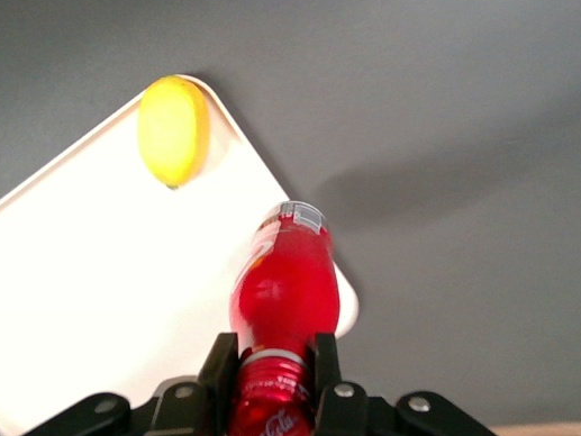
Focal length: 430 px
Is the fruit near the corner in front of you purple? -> No, the fruit near the corner is yellow.
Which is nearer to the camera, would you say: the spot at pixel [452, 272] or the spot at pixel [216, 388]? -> The spot at pixel [216, 388] is in front.
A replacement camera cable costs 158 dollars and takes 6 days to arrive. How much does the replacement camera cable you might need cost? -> 158 dollars
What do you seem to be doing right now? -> I seem to be gripping a red bottle over a white tray, either picking it up or putting it down.
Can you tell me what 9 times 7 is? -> 9 times 7 is 63.
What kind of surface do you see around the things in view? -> It's a plain, smooth grey surface.
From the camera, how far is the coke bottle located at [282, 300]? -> I'd say 16.5 cm.
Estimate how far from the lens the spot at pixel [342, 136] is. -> The spot at pixel [342, 136] sits about 33.5 cm away.
